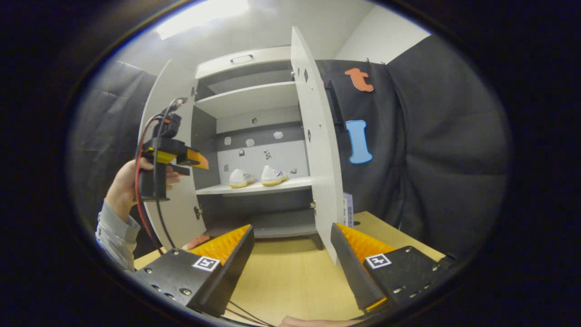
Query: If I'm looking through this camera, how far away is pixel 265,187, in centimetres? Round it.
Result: Maybe 51 cm.
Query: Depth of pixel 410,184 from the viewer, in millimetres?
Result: 856 mm or so.
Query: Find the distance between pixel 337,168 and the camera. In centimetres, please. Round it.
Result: 24 cm.
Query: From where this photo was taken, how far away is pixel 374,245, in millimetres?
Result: Approximately 88 mm.
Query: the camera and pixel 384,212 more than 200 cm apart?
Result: No
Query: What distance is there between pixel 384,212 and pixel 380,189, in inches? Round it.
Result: 9 in
